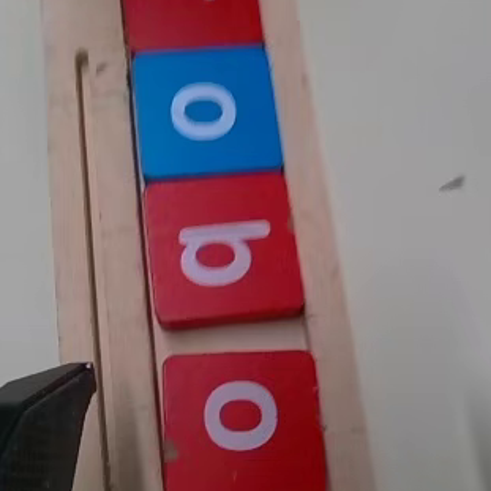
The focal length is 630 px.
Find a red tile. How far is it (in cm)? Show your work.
Location: (258, 458)
Edges: (166, 435), (320, 428)
Apparent span = sqrt((320 - 166)^2 + (435 - 428)^2) = 154 px
Real span: about 3.0 cm
Distance = focal length * real span / apparent span = 630 * 3.0 / 154 = 12.3 cm
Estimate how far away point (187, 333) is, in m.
0.132
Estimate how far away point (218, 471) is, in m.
0.120
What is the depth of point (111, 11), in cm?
15.2
